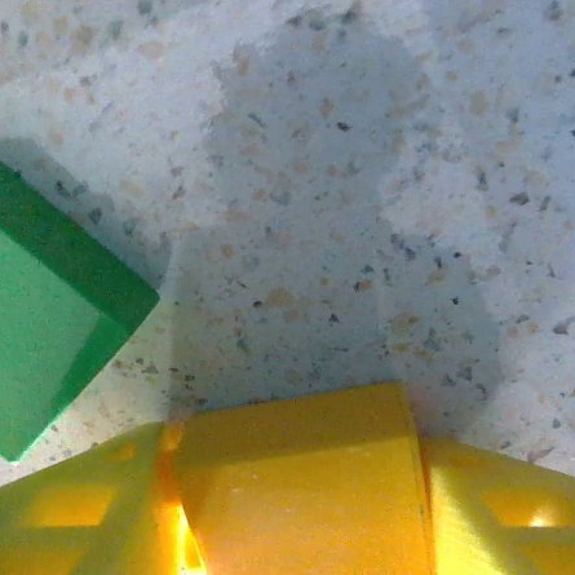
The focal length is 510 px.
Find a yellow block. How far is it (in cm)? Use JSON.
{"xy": [300, 485], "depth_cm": 8.0}
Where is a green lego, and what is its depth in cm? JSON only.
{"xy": [4, 306], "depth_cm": 7.1}
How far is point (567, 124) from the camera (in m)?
0.08
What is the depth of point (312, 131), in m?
0.08
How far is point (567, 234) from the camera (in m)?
0.08
